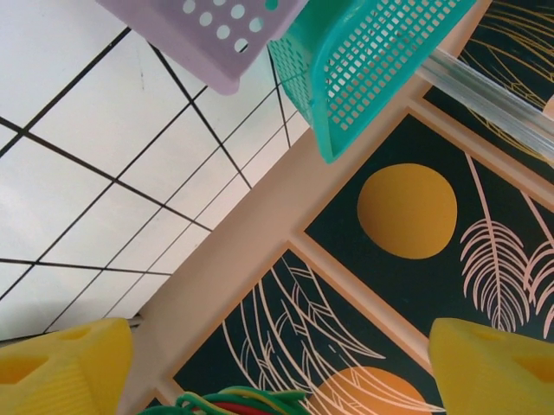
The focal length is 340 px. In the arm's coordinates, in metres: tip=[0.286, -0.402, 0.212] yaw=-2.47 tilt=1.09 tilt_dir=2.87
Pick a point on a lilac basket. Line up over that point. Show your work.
Lilac basket: pixel (214, 38)
Where the gripper would land: left of the picture
Offset right in the picture ~ 0.097 m
Offset up in the picture ~ -0.066 m
Picture right, in the arm's axes = (cos(yaw), sin(yaw)) = (cos(-2.47), sin(-2.47)) = (-0.783, -0.622)
Picture up, in the arm's axes = (-sin(yaw), cos(yaw)) = (0.622, -0.783)
Move = offset right * picture right + offset up * picture up = 0.097 * (-0.783, -0.622) + (-0.066) * (0.622, -0.783) = (-0.117, -0.009) m
Target = tip + move = (0.286, -0.402) + (-0.117, -0.009) = (0.169, -0.411) m
Distance to move = sqrt((-0.117)**2 + (-0.009)**2) = 0.117 m
Lined up before moving (within 0.02 m)? 0.117 >= 0.02, so no
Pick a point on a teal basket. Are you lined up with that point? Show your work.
Teal basket: pixel (347, 54)
Where the gripper would land: left of the picture
Offset right in the picture ~ 0.308 m
Offset up in the picture ~ -0.262 m
Picture right, in the arm's axes = (cos(yaw), sin(yaw)) = (cos(-2.47), sin(-2.47)) = (-0.783, -0.622)
Picture up, in the arm's axes = (-sin(yaw), cos(yaw)) = (0.622, -0.783)
Move = offset right * picture right + offset up * picture up = 0.308 * (-0.783, -0.622) + (-0.262) * (0.622, -0.783) = (-0.404, 0.014) m
Target = tip + move = (0.286, -0.402) + (-0.404, 0.014) = (-0.118, -0.388) m
Distance to move = sqrt((-0.404)**2 + 0.014**2) = 0.404 m
Lined up (within 0.02 m)? 0.404 >= 0.02, so no
